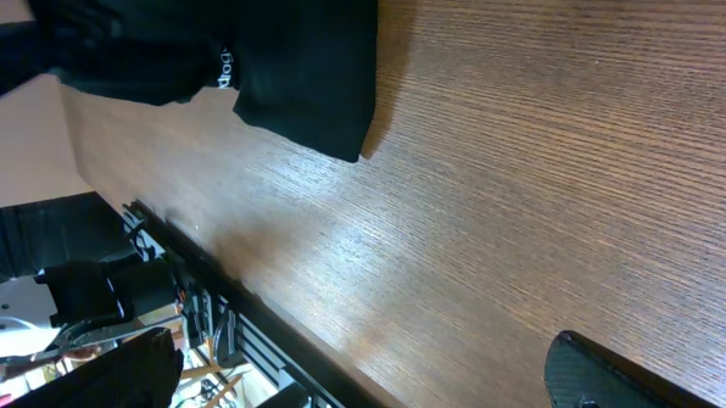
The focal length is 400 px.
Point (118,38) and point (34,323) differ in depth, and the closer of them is point (118,38).
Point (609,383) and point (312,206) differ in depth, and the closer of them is point (609,383).
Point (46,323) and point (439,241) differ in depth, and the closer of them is point (439,241).
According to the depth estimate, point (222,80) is 299 mm from the camera.
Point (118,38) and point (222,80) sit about 83 mm from each other.
